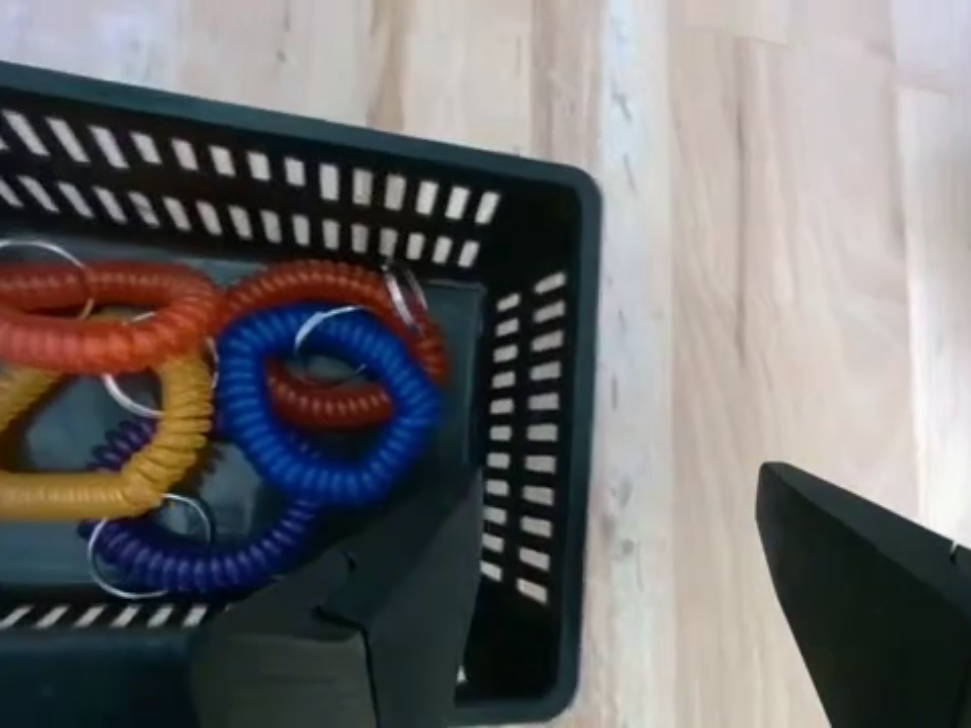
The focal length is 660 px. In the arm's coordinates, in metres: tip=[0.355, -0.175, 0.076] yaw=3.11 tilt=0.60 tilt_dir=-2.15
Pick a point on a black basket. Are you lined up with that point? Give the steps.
Black basket: at (533, 405)
Where the gripper would land if lowered vertically: (571, 483)
Offset right in the picture ≈ -0.002 m
Offset up in the picture ≈ 0.017 m
Picture right, in the arm's axes = (cos(yaw), sin(yaw)) = (cos(3.11), sin(3.11)) = (-1.000, 0.032)
Picture up, in the arm's axes = (-sin(yaw), cos(yaw)) = (-0.032, -1.000)
Move = offset right × picture right + offset up × picture up = -0.002 × (-1.000, 0.032) + 0.017 × (-0.032, -1.000) = (0.001, -0.017) m
Target = tip + move = (0.355, -0.175) + (0.001, -0.017) = (0.356, -0.192) m
Distance to move = √(0.001² + (-0.017)²) = 0.017 m
Lined up (within 0.02 m)? 0.017 < 0.02, so yes
